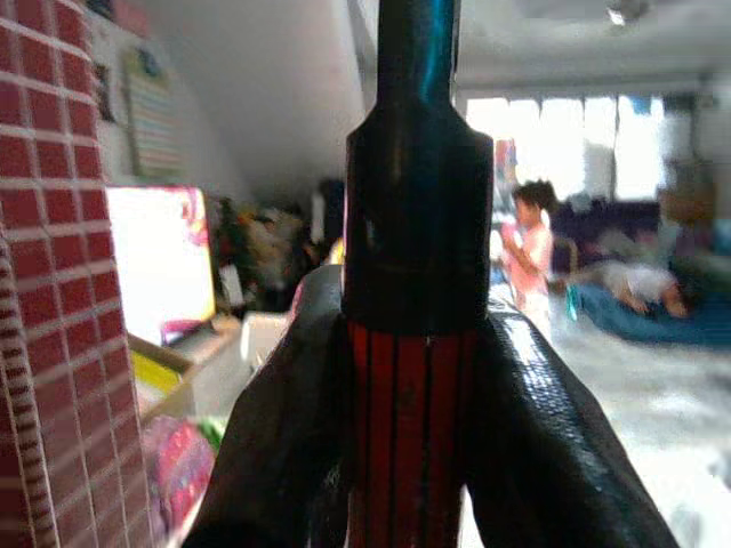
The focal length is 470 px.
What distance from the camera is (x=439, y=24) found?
0.195ft

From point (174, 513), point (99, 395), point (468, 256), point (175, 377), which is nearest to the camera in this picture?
point (468, 256)

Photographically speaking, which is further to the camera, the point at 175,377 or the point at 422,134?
the point at 175,377

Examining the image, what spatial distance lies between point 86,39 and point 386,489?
62.3 centimetres

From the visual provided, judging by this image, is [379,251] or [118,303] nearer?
[379,251]

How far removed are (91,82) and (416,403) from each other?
0.607 meters

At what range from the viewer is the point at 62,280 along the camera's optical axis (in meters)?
0.487

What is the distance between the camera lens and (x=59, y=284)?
48.4 cm

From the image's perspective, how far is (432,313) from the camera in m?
0.064

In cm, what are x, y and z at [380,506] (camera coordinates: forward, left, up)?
(7.5, -0.2, -3.7)

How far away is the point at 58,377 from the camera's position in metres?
0.482

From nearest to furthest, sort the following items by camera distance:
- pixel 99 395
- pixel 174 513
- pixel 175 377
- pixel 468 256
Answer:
1. pixel 468 256
2. pixel 99 395
3. pixel 174 513
4. pixel 175 377

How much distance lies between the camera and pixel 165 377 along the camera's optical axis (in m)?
1.047

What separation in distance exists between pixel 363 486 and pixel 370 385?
0.019 m

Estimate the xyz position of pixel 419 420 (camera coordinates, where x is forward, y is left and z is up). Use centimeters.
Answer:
(6.9, -0.7, -2.2)

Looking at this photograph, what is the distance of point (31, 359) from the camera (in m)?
0.448

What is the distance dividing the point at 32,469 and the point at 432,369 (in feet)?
1.790

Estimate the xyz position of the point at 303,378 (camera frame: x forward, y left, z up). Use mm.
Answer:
(60, 9, -14)

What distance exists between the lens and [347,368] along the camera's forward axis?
0.066 meters

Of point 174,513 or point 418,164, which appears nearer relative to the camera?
point 418,164

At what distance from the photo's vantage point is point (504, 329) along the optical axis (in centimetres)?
7.3

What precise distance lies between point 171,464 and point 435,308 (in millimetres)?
926
